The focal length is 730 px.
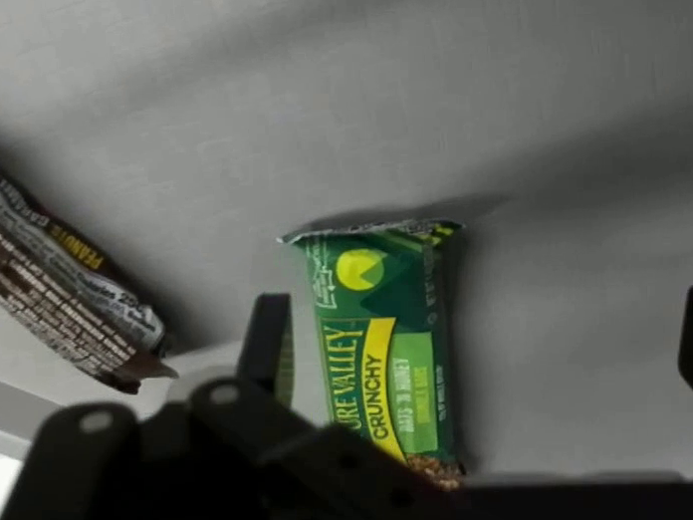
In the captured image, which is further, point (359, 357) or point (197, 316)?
point (197, 316)

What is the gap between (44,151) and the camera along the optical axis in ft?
0.75

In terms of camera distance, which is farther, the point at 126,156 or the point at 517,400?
the point at 517,400

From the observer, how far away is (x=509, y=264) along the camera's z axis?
0.24 meters

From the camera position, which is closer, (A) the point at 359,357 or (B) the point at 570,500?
(B) the point at 570,500

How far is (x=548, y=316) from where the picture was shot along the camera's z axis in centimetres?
25.1

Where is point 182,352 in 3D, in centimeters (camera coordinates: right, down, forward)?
(-6.0, 3.4, 26.7)

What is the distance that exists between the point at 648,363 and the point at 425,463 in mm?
87

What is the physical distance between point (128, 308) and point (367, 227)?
3.20 inches

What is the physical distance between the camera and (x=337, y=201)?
0.762ft

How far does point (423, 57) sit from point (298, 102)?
0.04 metres

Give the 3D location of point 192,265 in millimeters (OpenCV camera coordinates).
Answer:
(-52, 2, 247)

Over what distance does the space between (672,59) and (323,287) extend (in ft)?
0.40

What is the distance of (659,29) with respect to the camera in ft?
0.66

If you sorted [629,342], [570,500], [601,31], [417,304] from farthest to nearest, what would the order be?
1. [629,342]
2. [417,304]
3. [601,31]
4. [570,500]

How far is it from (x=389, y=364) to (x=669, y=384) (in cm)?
10.7

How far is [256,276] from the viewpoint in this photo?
9.78 inches

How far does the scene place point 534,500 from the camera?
3.61 inches

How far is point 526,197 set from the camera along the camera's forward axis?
0.23 m

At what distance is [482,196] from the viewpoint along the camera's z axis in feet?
0.75

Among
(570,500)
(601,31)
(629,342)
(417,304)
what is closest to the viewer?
(570,500)

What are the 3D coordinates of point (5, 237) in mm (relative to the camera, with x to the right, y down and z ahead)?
(-100, -7, 214)

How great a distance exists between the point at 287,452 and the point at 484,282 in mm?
162
